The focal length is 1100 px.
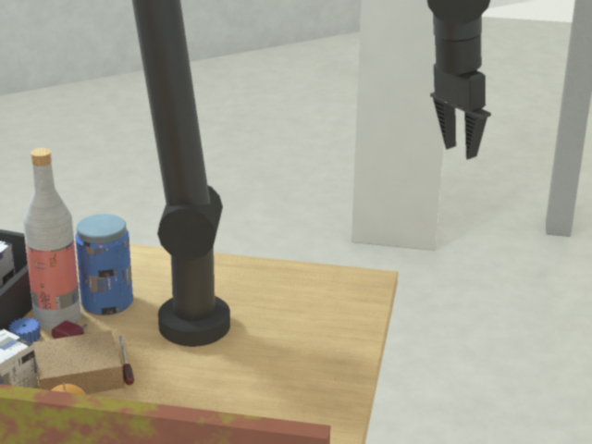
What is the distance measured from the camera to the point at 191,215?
1.661 m

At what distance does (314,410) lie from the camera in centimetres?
162.1

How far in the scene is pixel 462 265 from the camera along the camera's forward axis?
3.518 meters

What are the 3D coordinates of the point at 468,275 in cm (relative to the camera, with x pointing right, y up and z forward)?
(54.0, -16.7, 346.2)

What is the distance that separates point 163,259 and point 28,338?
33.6 centimetres

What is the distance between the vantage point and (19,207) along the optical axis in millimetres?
3835

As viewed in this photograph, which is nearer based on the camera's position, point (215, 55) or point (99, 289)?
point (99, 289)

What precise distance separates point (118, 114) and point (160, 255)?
105.46 inches

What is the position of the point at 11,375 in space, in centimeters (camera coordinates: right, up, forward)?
(-41.5, -22.3, 161.3)

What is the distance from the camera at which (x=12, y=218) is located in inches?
148.06

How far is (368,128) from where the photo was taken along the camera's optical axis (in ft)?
11.293

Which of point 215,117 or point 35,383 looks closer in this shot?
point 35,383

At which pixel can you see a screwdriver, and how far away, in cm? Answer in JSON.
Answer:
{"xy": [126, 366], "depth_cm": 168.8}

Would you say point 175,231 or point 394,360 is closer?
point 175,231

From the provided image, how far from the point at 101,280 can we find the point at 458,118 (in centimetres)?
302.3

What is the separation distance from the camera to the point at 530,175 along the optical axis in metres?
4.124

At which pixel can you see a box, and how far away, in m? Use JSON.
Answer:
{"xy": [80, 363], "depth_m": 1.648}

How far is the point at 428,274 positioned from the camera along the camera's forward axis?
346.4 centimetres

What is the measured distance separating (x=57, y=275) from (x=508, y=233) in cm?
224.1
